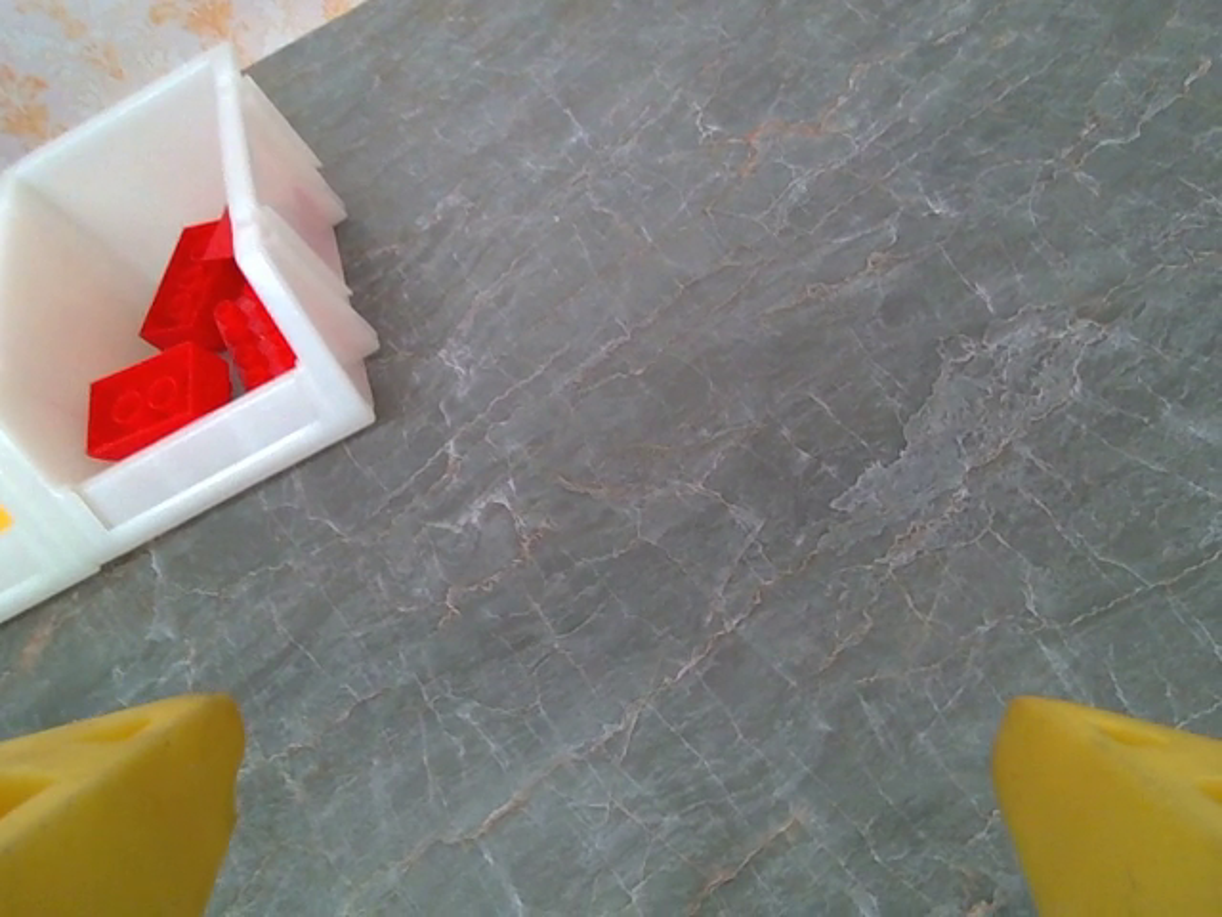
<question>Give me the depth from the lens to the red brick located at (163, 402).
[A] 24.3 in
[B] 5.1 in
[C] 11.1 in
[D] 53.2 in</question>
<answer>C</answer>
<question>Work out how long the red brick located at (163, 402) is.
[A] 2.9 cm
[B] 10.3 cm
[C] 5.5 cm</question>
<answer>C</answer>
